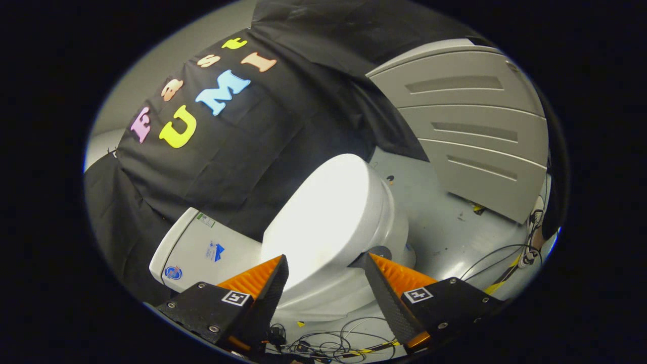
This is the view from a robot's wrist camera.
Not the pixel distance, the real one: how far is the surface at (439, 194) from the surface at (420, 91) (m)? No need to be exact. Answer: approx 0.47 m
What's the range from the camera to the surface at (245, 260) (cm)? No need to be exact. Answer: It's about 37 cm away.
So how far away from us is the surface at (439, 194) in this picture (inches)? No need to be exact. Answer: Somewhere near 20 in.
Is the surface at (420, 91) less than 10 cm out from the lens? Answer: no
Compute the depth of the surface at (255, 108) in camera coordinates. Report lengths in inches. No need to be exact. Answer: I'd say 33 in.
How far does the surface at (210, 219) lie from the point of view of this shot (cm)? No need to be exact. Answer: That's 41 cm.
